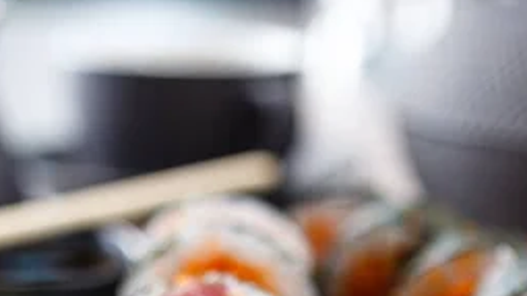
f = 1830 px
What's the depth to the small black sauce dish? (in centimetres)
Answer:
50.6
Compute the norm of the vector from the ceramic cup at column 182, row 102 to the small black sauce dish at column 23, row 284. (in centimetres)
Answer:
15.7
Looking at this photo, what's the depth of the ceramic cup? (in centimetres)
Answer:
64.1
